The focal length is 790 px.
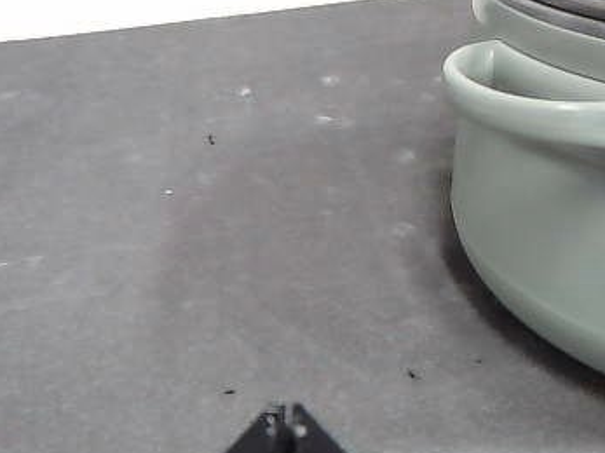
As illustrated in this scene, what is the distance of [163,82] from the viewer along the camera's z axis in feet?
2.039

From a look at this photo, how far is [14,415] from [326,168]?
23.5cm

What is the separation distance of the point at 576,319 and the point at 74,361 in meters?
0.202

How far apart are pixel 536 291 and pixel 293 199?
0.610 ft

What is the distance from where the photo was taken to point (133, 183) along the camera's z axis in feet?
1.558

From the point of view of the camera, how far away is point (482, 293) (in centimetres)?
35.2

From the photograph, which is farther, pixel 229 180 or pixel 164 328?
pixel 229 180

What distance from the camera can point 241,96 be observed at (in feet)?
1.908

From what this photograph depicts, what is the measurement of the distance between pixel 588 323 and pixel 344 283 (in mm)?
127

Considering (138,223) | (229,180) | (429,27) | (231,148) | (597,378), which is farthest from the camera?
(429,27)

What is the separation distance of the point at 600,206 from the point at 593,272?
0.081 ft

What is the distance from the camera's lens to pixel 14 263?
0.405 m

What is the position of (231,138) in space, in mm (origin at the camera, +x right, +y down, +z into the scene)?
(-47, -57, 519)

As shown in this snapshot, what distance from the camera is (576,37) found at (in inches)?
9.43

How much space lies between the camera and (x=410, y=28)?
2.212 feet

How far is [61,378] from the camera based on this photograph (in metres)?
0.323

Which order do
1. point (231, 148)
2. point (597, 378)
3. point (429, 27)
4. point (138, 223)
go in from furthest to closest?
point (429, 27)
point (231, 148)
point (138, 223)
point (597, 378)

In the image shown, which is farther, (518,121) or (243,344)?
(243,344)

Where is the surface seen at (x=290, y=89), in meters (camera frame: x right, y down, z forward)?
(-0.009, -0.100, 0.583)

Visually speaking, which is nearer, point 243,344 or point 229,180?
point 243,344

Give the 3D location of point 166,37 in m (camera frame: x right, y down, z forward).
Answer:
(-0.122, -0.169, 0.719)

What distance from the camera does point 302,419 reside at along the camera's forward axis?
12.5 centimetres

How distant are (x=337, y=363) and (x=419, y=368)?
0.033m
